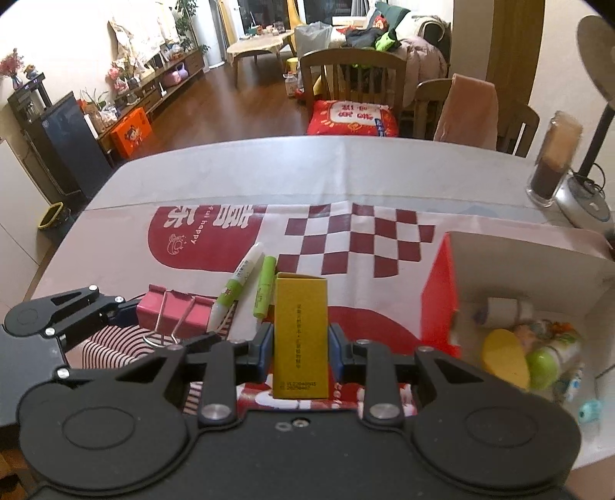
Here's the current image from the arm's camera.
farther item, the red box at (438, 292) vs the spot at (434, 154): The spot at (434, 154).
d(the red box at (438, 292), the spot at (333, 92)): 1718 millimetres.
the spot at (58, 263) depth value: 439 millimetres.
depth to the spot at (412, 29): 1349 millimetres.
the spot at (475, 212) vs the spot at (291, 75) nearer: The spot at (475, 212).
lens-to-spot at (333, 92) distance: 1561 millimetres.
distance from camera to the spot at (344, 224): 381 millimetres.
